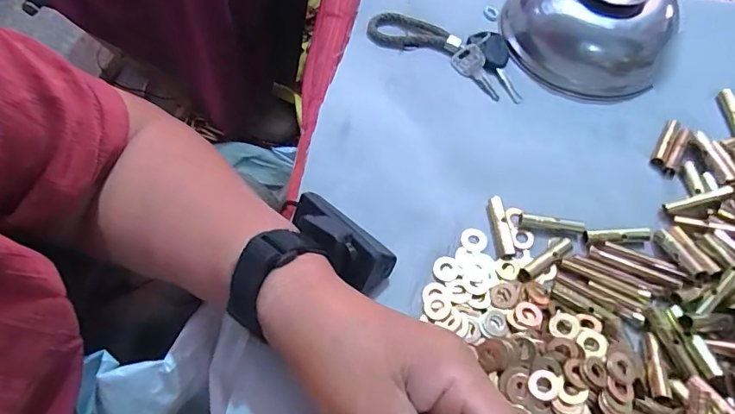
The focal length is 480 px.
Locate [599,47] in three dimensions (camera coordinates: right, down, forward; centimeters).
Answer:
(18.2, -12.5, 37.7)

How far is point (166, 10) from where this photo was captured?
844 mm

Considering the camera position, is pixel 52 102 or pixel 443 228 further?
pixel 443 228

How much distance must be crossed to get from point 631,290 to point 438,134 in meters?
0.166

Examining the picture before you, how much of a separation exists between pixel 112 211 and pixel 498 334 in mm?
246

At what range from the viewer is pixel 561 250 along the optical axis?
317 millimetres

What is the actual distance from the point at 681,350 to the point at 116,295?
37.3cm

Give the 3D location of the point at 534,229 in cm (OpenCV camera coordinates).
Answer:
(11.4, 1.6, 32.8)

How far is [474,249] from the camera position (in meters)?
0.322

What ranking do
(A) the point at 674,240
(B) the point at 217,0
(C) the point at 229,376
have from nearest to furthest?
1. (A) the point at 674,240
2. (C) the point at 229,376
3. (B) the point at 217,0

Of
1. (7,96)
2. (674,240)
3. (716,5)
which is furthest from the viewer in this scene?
(716,5)

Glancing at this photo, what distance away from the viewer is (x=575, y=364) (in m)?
0.269

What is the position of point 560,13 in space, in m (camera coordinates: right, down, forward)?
(0.154, -0.154, 0.383)

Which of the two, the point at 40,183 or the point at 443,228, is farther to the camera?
the point at 443,228

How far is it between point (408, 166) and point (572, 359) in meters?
0.160

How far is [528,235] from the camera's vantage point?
0.326 metres

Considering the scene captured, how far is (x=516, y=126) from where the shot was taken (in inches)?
14.47

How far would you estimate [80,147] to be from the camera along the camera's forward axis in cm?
27.6

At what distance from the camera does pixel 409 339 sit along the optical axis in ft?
0.697

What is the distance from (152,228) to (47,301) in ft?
0.210

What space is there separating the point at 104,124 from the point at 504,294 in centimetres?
26.7

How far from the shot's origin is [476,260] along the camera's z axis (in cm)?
31.7

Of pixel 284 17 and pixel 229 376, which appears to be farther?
pixel 284 17
